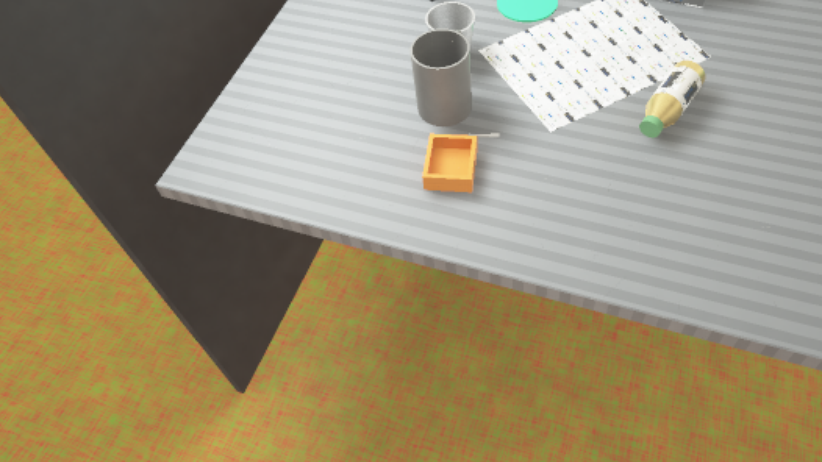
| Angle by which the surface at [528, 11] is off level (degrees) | 1 |
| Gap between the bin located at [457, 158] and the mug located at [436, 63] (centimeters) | 4.0 |
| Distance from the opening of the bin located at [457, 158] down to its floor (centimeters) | 2.3 |
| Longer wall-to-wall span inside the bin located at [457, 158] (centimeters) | 6.7 |
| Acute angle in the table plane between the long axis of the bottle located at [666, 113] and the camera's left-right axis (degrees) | 53 |
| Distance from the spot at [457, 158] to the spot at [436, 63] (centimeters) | 15.7 |
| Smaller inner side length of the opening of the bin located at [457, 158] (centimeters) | 5.5 |
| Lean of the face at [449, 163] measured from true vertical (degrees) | 90 |
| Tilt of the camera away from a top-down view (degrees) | 35 |
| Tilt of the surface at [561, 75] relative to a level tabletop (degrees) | 0 |
